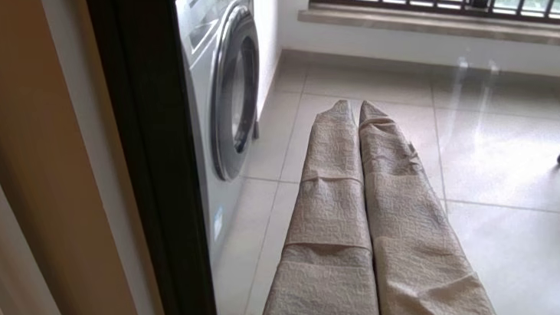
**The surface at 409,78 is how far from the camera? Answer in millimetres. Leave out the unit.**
2158

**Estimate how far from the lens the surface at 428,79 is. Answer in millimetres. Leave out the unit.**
2157

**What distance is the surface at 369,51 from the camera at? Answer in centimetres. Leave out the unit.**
222.9

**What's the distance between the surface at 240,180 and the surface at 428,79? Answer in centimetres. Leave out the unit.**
104.4

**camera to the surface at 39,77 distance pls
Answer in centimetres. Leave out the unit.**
64.1

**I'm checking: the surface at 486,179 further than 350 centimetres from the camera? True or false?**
false

